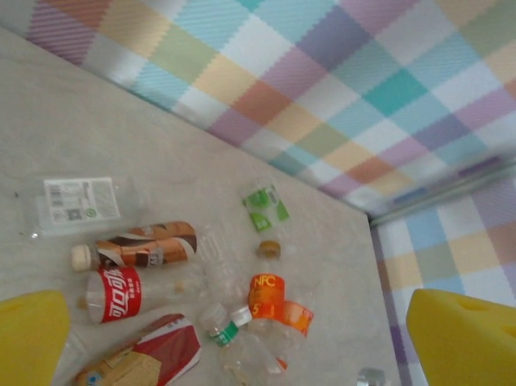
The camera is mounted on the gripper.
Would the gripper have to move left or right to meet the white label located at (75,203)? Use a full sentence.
To center on the white label located at (75,203), the arm must translate left.
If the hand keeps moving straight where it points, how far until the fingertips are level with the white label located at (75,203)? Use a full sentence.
Measured along the approach axis, the fingertips are short of the white label located at (75,203) by 0.298m.
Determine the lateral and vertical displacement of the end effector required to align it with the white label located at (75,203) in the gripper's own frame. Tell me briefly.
Shift 0.198m to the left and 0.138m down.
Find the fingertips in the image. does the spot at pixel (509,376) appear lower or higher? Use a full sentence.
In the image, the spot at pixel (509,376) appears lower than the fingertips.
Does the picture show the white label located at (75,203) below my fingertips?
No.
